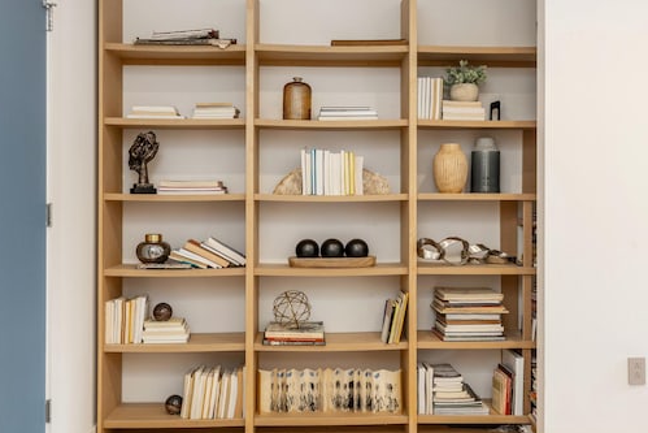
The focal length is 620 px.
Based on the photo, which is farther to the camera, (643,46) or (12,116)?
(643,46)

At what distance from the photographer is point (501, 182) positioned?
3.44 metres

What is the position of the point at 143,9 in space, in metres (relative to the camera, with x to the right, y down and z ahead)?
(-0.99, -1.14, 3.37)

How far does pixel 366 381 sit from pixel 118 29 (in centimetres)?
228

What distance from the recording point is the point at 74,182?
281 cm

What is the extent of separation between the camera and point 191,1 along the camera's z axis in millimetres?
3379

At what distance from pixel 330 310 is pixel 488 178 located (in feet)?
3.66

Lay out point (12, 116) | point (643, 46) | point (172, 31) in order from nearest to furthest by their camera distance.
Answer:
point (12, 116)
point (643, 46)
point (172, 31)

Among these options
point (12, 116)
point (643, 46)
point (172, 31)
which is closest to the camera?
point (12, 116)

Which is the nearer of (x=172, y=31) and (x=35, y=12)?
(x=35, y=12)

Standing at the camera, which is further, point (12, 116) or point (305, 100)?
point (305, 100)

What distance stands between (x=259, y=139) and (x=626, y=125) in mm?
1844

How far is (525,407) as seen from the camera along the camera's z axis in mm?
3168

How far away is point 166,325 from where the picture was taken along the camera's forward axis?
3155mm

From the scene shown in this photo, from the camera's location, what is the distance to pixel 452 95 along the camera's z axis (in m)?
3.22

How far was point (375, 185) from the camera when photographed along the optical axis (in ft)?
10.5

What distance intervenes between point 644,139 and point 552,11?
2.39 ft

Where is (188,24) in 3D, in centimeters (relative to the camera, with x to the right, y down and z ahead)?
(-74, -106, 338)

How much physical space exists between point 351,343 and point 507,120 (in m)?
1.50

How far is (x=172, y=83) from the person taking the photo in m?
3.39

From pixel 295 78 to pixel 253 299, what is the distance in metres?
1.16

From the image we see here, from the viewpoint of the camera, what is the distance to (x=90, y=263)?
3.05m

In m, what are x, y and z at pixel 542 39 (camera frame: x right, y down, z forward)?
(1.01, -0.82, 2.82)
